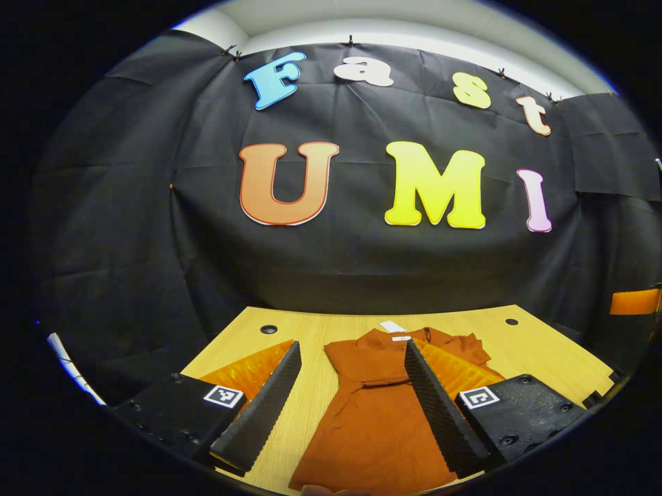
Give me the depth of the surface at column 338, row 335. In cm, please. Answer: About 58.6 cm
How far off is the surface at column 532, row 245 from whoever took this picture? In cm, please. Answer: About 60.0 cm
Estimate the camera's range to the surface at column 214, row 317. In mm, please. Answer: About 751 mm
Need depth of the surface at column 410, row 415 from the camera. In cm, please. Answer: About 26.2 cm
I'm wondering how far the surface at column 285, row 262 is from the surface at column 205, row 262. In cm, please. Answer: About 31.8 cm
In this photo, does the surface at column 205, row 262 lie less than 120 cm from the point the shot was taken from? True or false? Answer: True
